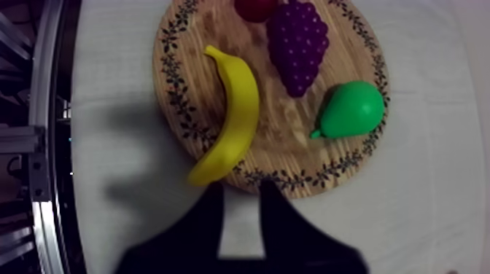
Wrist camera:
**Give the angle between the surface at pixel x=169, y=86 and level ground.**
7°.

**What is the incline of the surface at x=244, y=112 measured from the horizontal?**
13°.

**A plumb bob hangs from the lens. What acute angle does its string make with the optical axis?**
15°.

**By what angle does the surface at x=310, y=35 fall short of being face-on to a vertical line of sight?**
7°.

